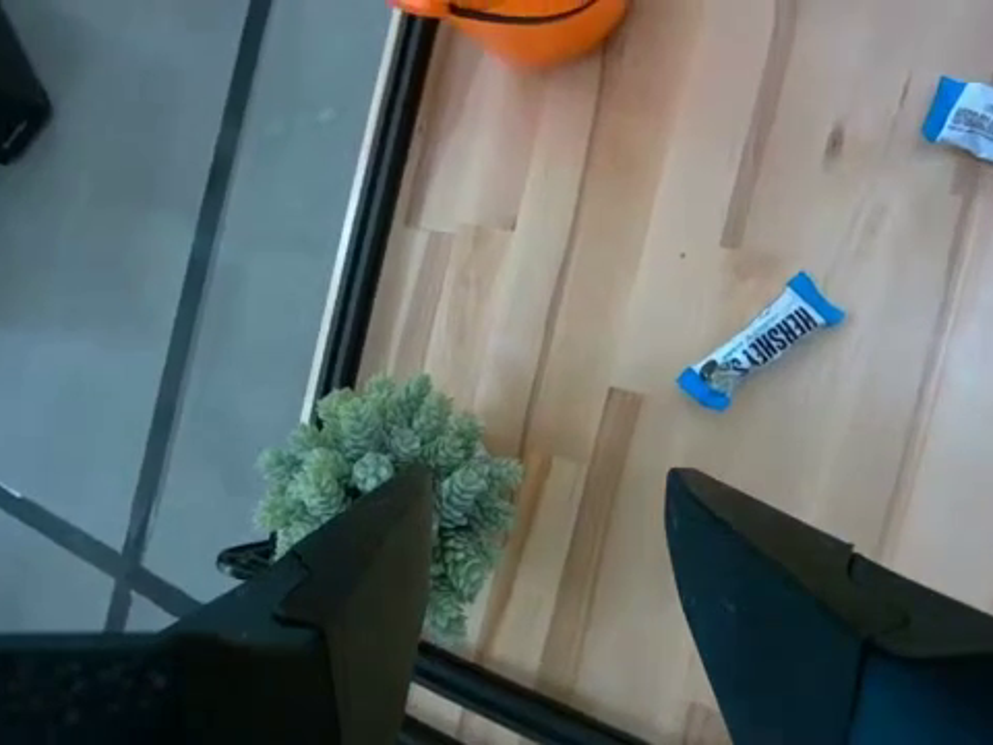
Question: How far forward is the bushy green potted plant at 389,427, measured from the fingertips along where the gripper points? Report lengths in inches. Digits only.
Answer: 9.4

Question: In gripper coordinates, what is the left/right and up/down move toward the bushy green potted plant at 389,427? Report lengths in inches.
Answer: 2.6 left, 3.7 down

